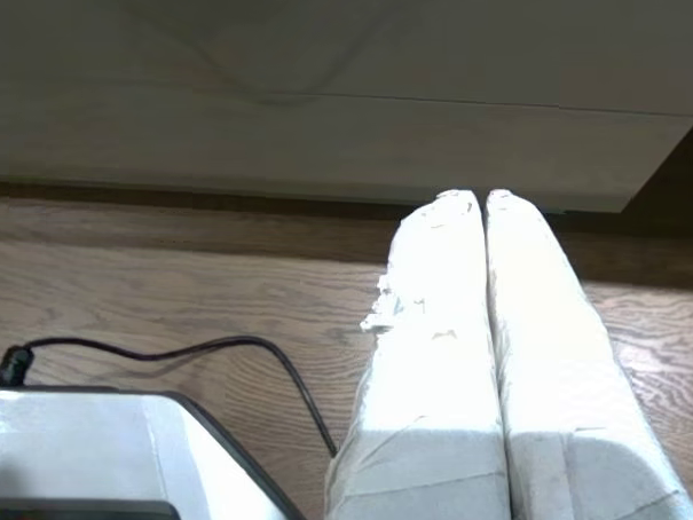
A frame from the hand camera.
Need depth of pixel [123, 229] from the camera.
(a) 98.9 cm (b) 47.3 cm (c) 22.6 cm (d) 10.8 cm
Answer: a
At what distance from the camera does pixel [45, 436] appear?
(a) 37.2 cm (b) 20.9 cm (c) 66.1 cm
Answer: c
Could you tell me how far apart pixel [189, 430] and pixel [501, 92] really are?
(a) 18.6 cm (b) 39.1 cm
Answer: b
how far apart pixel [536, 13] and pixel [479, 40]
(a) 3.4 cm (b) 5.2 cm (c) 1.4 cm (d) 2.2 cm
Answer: b
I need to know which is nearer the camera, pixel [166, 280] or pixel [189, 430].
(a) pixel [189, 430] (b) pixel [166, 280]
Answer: a
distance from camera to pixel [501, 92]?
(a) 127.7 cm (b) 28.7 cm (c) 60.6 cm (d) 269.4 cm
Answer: c
